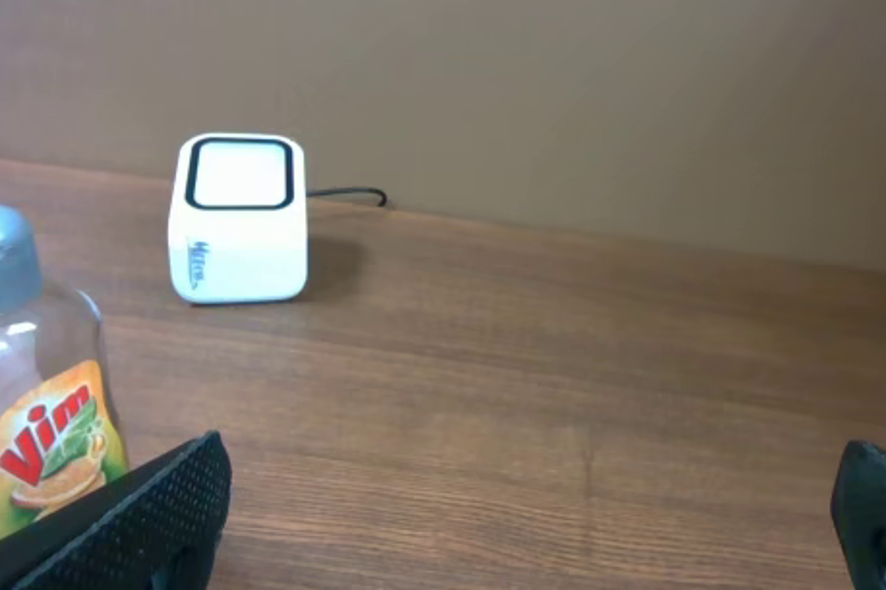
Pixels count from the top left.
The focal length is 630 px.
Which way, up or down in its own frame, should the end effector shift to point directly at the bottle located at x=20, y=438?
down
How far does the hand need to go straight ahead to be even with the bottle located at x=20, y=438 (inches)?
3.2
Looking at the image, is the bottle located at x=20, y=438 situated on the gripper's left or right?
left
